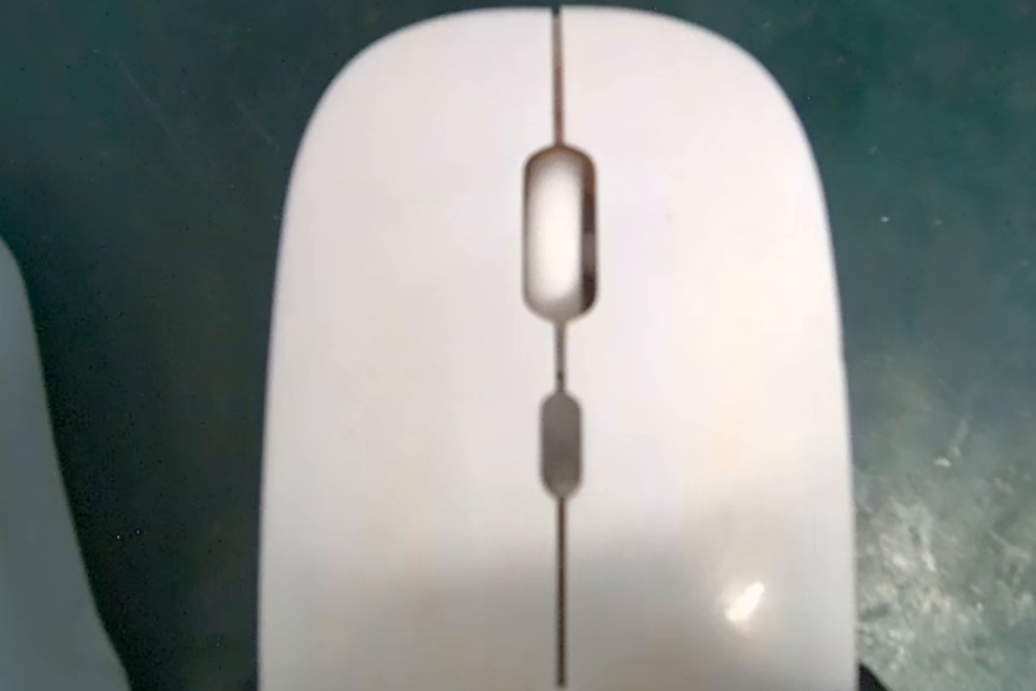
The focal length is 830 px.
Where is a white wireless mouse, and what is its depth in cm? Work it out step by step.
Pixel: (560, 499)
Edge pixels: (262, 508), (851, 508)
Apparent span = 851 − 262 = 589 px
Actual span ≈ 5.5 cm
Depth = focal length × actual span ÷ apparent span = 830 × 5.5 ÷ 589 = 7.8 cm
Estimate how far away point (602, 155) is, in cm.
8.3
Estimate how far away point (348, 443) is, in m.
0.08
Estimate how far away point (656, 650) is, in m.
0.07
